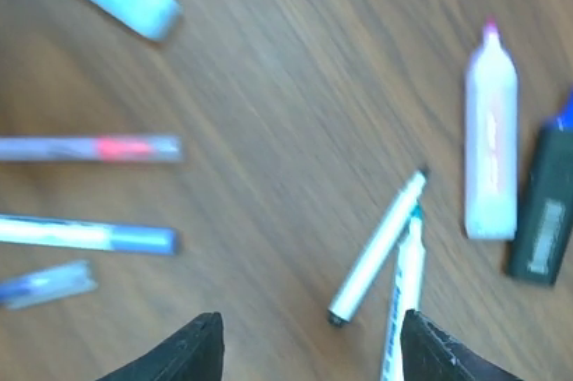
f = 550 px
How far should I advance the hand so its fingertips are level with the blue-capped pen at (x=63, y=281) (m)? About 0.079 metres.
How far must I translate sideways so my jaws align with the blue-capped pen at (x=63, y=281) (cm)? Best guess: 12.1 centimetres left.
